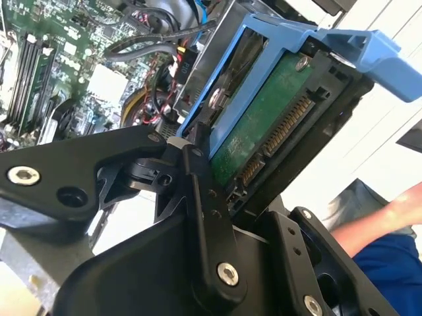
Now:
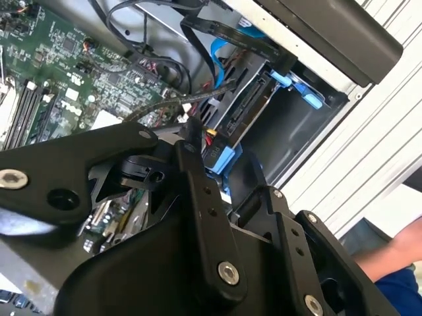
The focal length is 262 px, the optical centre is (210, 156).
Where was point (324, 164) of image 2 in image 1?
hidden
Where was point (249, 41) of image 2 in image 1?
out of view
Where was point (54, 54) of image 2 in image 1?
[51, 7]
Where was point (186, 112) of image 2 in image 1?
[175, 61]
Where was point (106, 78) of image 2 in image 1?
[101, 32]
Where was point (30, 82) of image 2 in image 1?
[29, 35]
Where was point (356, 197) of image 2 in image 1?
[350, 155]
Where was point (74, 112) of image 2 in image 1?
[73, 67]
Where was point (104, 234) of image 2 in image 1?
hidden
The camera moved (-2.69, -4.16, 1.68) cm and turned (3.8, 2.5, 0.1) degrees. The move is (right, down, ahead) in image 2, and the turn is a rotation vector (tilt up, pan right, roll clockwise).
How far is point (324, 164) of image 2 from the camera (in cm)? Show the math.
Match in image 1: hidden, so can't triangulate
Depth by eye: about 41.1 cm
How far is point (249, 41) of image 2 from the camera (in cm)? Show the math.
Match in image 1: out of view, so can't triangulate
Depth by eye: about 14.6 cm
